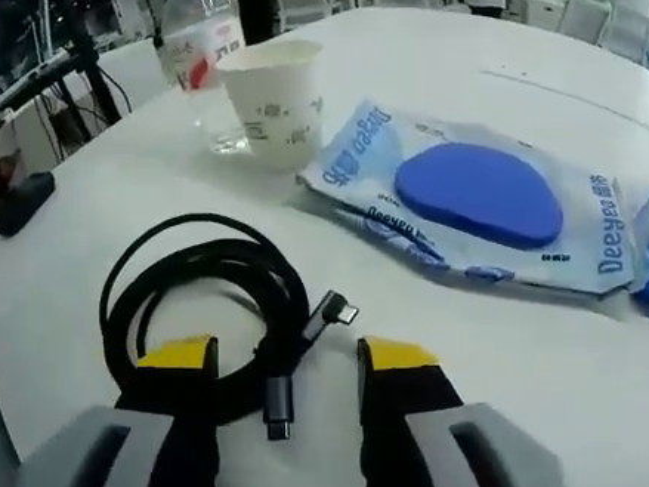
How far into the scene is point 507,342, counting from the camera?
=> Point 507,342 is at a depth of 4.8 in.
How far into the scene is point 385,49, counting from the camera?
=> Point 385,49 is at a depth of 16.4 in.
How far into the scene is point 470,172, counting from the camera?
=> Point 470,172 is at a depth of 7.1 in.
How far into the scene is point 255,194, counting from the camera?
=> Point 255,194 is at a depth of 8.2 in.
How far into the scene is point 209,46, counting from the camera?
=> Point 209,46 is at a depth of 7.0 in.
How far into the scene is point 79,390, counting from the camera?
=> Point 79,390 is at a depth of 4.6 in.
